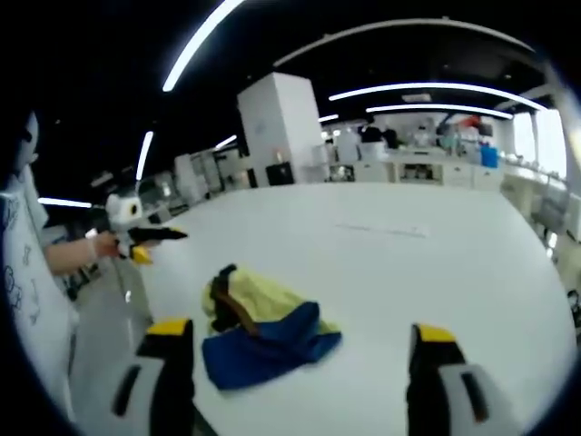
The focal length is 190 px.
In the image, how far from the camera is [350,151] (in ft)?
7.601

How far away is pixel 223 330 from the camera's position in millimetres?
286

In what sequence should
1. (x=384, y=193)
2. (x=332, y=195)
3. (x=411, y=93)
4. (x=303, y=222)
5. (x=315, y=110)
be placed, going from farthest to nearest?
(x=411, y=93) → (x=315, y=110) → (x=332, y=195) → (x=384, y=193) → (x=303, y=222)

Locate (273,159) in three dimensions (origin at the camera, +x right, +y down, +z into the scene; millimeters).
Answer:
(-415, -1265, 2962)

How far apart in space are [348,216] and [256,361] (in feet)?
1.789

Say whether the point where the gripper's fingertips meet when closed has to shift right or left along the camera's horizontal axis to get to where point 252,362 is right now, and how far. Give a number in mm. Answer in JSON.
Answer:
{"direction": "left", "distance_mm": 75}

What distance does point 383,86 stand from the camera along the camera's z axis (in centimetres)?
333.2

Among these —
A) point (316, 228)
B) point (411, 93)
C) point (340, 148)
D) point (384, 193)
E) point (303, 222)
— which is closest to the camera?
point (316, 228)

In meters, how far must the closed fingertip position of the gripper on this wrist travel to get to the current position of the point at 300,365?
0.149

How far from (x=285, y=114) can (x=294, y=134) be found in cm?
37.2

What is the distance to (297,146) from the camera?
2.842 meters

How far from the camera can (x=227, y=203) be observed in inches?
54.94

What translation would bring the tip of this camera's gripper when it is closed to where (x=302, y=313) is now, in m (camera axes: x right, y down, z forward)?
(-0.006, 0.056, 0.127)

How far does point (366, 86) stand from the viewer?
3544mm

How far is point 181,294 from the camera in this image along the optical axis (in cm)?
41.1

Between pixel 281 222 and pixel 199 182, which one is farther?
pixel 199 182

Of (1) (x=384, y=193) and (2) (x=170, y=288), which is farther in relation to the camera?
(1) (x=384, y=193)

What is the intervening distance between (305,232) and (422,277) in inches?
14.92

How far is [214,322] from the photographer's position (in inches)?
11.57

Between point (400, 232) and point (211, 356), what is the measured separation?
52.1 cm

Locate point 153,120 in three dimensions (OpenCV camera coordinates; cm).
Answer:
(-294.7, -234.8, 247.4)

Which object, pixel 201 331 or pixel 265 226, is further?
pixel 265 226

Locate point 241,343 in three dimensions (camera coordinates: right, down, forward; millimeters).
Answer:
(-87, 163, 245)

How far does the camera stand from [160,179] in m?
4.714

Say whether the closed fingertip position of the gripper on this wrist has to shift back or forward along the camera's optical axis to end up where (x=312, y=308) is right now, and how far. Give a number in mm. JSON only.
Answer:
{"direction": "forward", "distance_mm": 127}

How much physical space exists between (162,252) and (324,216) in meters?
0.767

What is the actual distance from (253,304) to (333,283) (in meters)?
0.157
